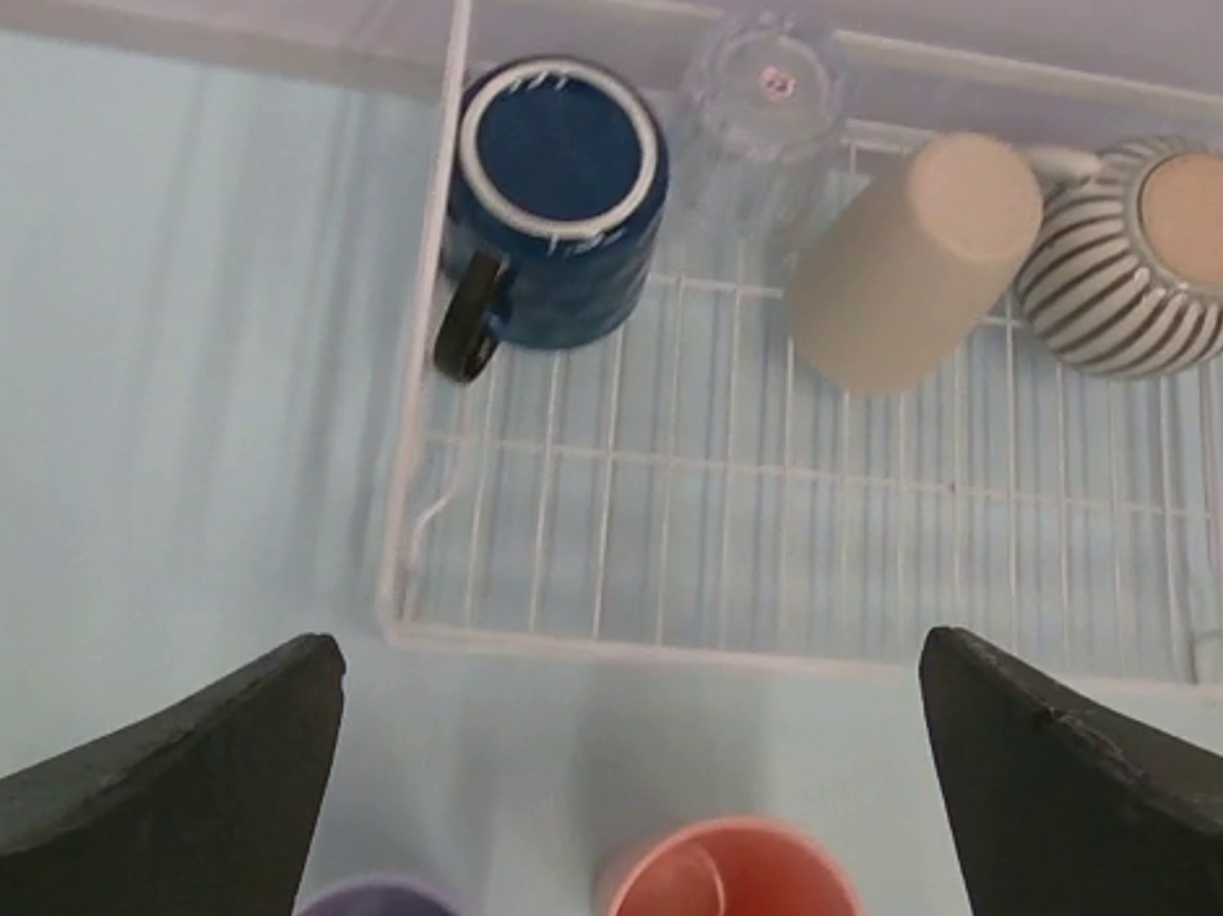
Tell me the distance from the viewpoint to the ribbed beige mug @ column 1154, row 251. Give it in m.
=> 0.406 meters.
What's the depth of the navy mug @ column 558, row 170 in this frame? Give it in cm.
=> 36.2 centimeters.
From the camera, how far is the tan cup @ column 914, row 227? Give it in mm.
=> 359 millimeters.
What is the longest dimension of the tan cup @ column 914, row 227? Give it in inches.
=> 4.6 inches.
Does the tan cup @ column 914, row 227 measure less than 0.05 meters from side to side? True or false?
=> False.
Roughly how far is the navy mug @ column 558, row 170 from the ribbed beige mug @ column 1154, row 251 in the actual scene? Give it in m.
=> 0.240 meters.
